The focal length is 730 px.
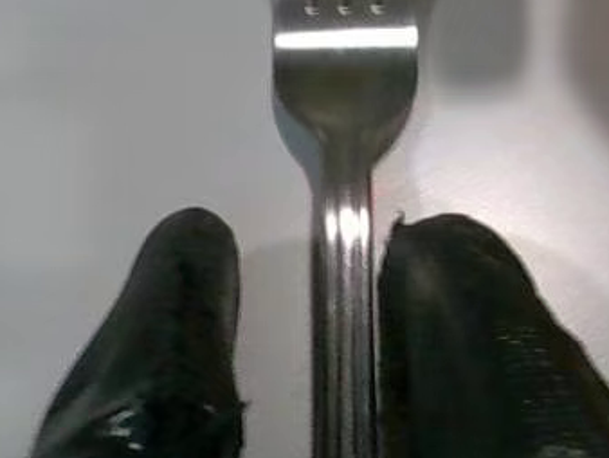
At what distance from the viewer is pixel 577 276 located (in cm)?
10.9

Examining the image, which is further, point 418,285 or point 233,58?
point 233,58

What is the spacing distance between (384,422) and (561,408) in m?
0.031

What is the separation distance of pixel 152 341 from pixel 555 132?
77 mm

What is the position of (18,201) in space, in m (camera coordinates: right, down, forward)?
(-0.046, -0.004, 0.115)

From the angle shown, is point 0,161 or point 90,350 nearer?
point 90,350

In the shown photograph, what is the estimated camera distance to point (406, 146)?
4.59 inches

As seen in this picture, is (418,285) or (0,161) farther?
(0,161)

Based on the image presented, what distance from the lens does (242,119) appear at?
0.118 meters

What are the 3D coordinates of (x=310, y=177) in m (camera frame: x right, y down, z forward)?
(0.001, -0.008, 0.113)

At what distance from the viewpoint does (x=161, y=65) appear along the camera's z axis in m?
0.124

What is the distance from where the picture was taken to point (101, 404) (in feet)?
0.211

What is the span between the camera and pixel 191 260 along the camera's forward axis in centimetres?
8.7

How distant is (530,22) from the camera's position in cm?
12.5

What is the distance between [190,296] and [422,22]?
70 millimetres

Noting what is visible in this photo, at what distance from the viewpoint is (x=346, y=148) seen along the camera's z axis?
11.2cm

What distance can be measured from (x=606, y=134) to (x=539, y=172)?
0.042 feet

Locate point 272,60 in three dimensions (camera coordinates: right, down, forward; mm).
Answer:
(-5, -27, 116)

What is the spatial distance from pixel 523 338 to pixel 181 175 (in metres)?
0.062

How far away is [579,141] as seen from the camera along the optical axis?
0.383 ft
